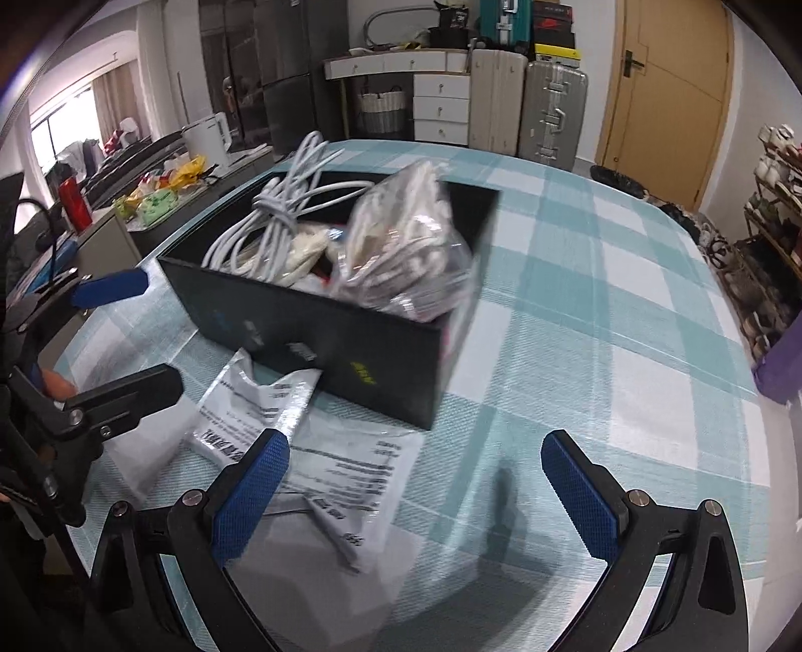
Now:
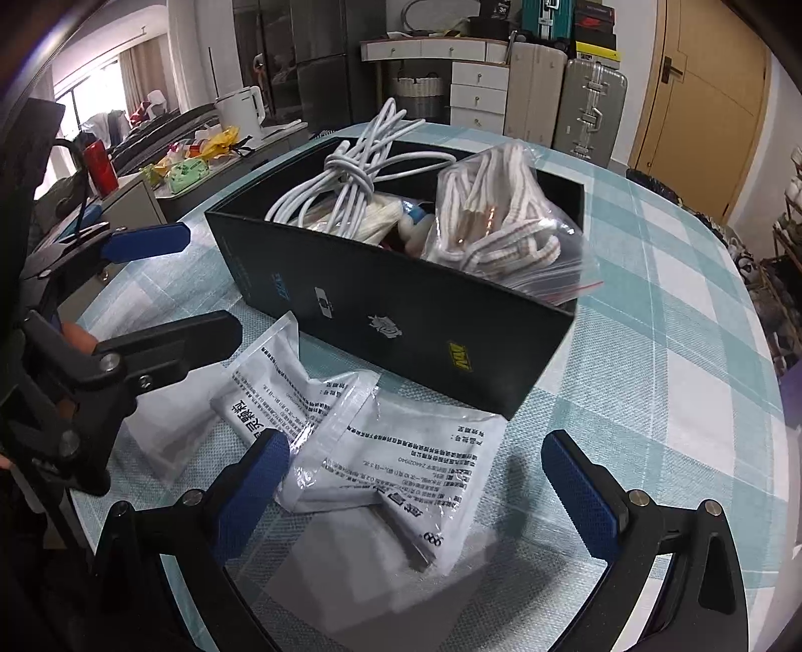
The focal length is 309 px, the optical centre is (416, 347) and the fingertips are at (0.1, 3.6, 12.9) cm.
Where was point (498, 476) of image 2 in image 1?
[418, 484]
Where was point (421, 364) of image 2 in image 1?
[344, 383]
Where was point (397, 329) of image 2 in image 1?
[312, 352]
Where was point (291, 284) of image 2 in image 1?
[228, 318]
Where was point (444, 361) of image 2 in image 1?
[356, 379]
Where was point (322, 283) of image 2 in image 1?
[249, 316]
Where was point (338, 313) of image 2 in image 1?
[267, 341]
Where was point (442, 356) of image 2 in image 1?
[352, 374]
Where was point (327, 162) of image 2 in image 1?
[254, 202]
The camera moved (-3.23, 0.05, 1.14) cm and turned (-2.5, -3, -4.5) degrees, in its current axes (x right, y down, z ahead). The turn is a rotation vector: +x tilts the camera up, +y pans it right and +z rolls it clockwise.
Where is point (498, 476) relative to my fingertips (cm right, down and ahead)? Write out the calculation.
Same point in image 1: (418, 484)
Lens distortion: too large to triangulate
Depth by eye ~ 12.3 cm
Right of the camera ~ 3.6 cm
Down from the camera ~ 5.6 cm
From the fingertips = (right, down, depth) - fingertips = (3.6, 5.6, 12.3) - (0.1, 3.6, 12.9) = (3.5, 2.0, -0.6) cm
Would closing now pinch that exact spot? maybe
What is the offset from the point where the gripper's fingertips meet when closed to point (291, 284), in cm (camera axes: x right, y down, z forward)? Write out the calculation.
Same point in image 1: (228, 318)
Lens distortion: too large to triangulate
Depth by eye ~ 13.5 cm
Right of the camera ~ -5.9 cm
Down from the camera ~ -3.0 cm
From the fingertips = (right, down, depth) - fingertips = (-5.9, -3.0, 13.5) - (0.1, 3.6, 12.9) = (-6.0, -6.6, 0.6) cm
Would closing now pinch that exact spot? no
